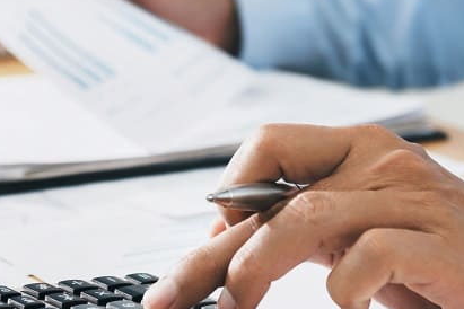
Using depth, how far is the shirt cuff at (277, 15) from the clipboard at (17, 175)?
A. 0.241 metres
B. 0.166 metres
C. 0.349 metres
Answer: C
Is it the clipboard at (17, 175) or the silver pen at (253, 195) that's closer to the camera?
A. the clipboard
B. the silver pen
Answer: B
Is the point at (193, 162) more in the foreground than the shirt cuff at (277, 15)?
A. No
B. Yes
Answer: B
The point at (184, 301) — depth?
A. 2.701 metres
B. 0.380 metres
C. 1.404 metres
D. 0.730 metres
Answer: D
dist the silver pen at (253, 195) to the point at (277, 185), in meters?
Answer: 0.013 metres.
The point at (410, 245) is how far from the camera?
A. 0.486 metres
B. 0.212 metres
C. 0.321 metres
D. 0.735 metres
Answer: D
How far is the point at (193, 162) away from the point at (184, 301)?
A. 0.261 metres
B. 0.435 metres
C. 0.094 metres
D. 0.157 metres
Answer: A
How far is the point at (277, 185) from where the picture was taken?
A. 1.306 metres
B. 0.760 metres
C. 0.257 metres
D. 0.442 metres
Answer: B
